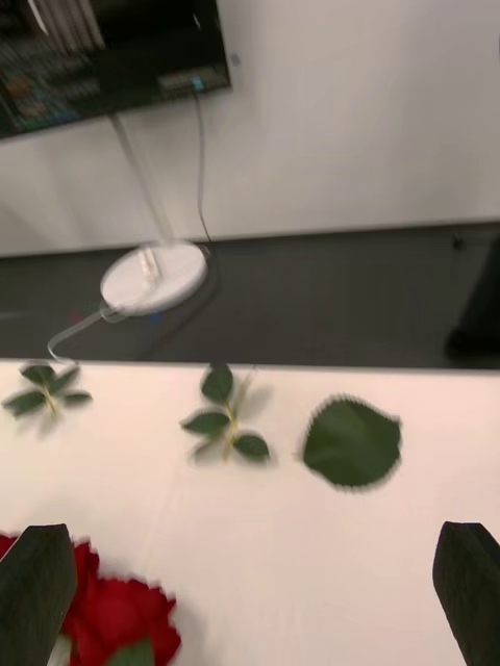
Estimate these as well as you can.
If I'm looking through this camera, how far away is the leaf at (343, 442)?
0.392 m
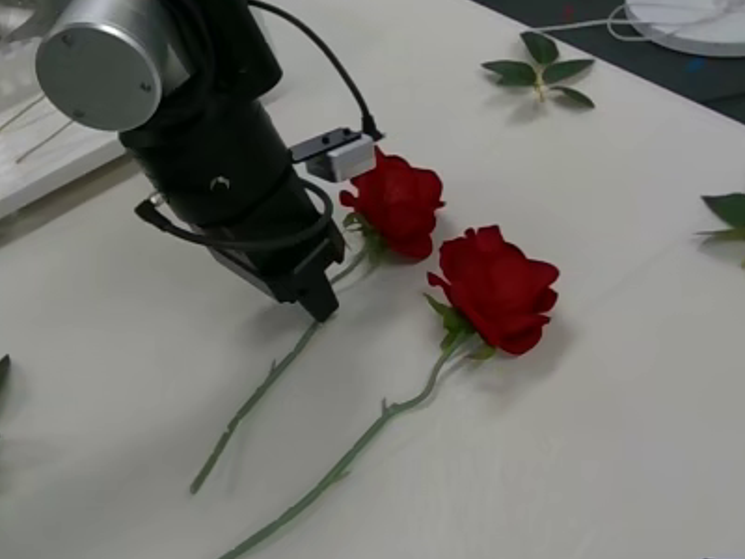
If I'm looking through this camera, how far away is the red flower at (507, 299)?
0.488 m
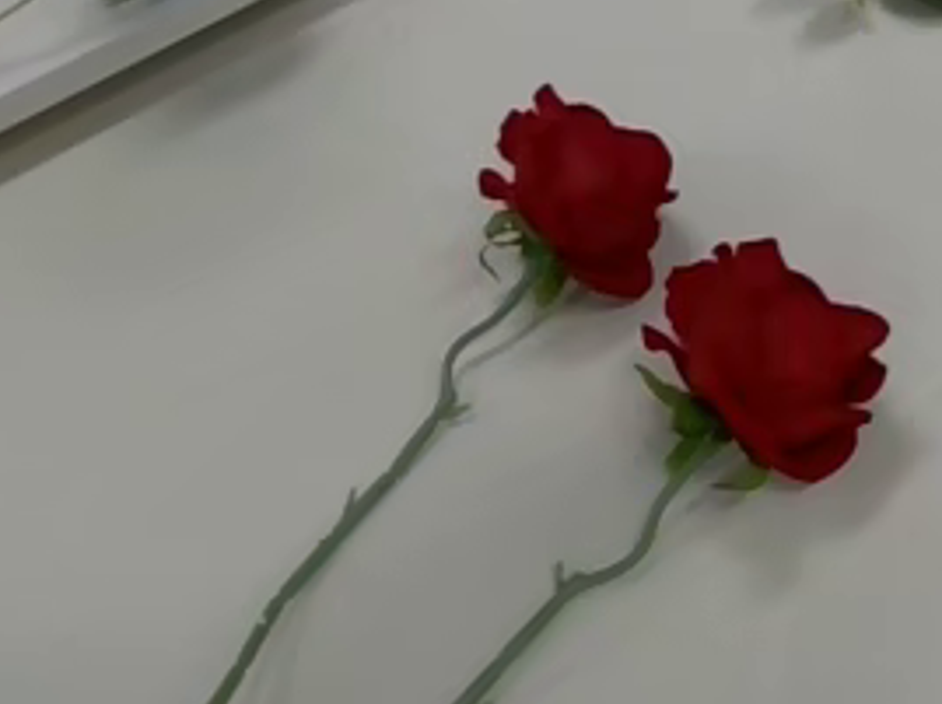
If I'm looking through this camera, how far away is the red flower at (775, 362)?
0.490 m
